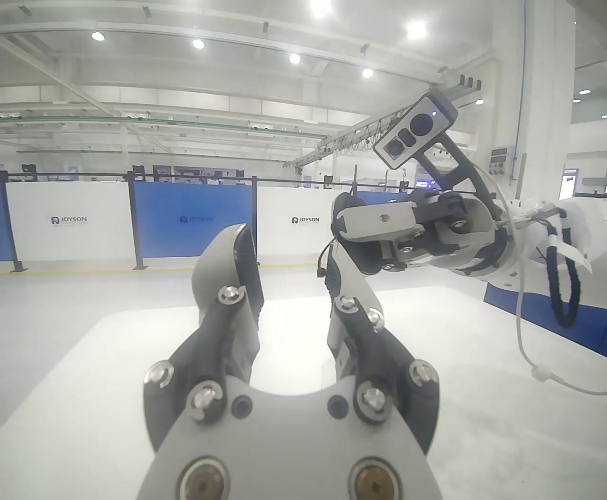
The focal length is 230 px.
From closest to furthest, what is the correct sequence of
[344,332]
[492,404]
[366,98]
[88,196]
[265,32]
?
[344,332] < [492,404] < [88,196] < [265,32] < [366,98]

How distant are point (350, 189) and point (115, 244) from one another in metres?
3.13

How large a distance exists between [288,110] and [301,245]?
171.86 inches

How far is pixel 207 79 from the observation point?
4647 millimetres

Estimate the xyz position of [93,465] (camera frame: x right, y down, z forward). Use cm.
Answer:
(-21.5, 23.1, 21.2)

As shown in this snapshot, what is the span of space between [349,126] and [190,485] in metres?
7.45

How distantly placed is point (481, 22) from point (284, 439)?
710.7 centimetres

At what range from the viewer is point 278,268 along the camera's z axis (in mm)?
3104

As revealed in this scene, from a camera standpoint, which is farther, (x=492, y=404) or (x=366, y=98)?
(x=366, y=98)

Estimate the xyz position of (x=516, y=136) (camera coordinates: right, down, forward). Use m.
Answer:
(3.645, -1.862, 3.446)

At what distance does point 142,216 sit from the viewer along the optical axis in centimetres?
270.3

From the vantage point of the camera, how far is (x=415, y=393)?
0.07 meters

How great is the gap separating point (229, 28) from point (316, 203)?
3.06m

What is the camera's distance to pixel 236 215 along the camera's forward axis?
298.3cm

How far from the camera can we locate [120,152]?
533.6cm

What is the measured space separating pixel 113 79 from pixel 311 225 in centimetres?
507.9

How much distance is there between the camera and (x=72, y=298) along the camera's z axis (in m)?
1.98

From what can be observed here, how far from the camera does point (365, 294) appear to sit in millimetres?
98

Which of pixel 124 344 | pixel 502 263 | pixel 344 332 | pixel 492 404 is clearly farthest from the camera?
pixel 124 344

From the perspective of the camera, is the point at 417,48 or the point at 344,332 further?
the point at 417,48

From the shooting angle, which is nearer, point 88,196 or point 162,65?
point 88,196

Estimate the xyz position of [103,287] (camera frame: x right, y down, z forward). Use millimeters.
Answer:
(-1958, 391, 2229)

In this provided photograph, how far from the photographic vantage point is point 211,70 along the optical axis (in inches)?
181.61
